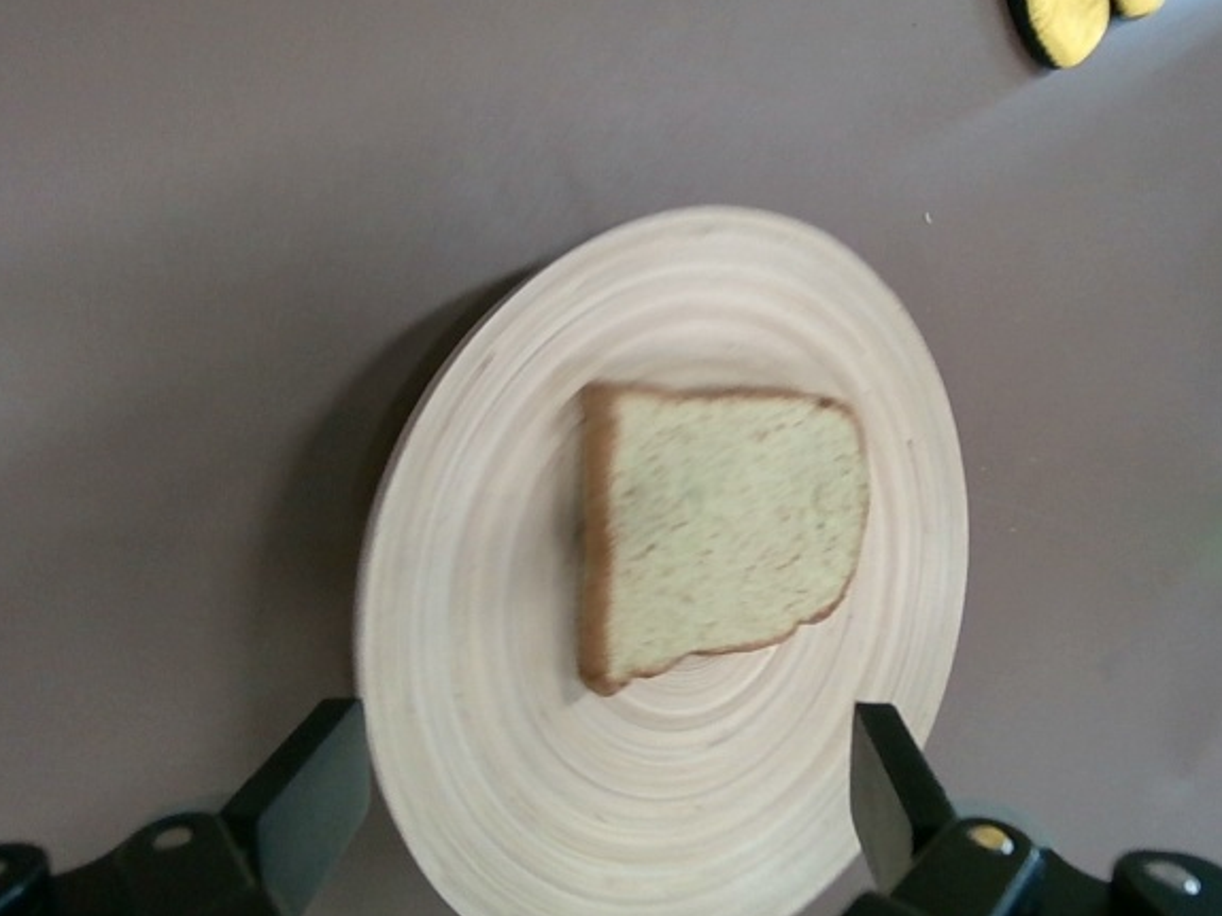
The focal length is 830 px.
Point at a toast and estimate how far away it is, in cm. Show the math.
Pixel: (719, 530)
Opposite edges: (723, 392), (723, 653)
Span in the image = 653 - 392 = 261 px
Physical span ≈ 11.0 cm
Distance = focal length * physical span / span in the image = 830 * 11.0 / 261 = 35.0 cm
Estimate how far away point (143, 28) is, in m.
0.23
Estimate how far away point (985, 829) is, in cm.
10.7
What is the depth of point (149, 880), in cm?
9.9
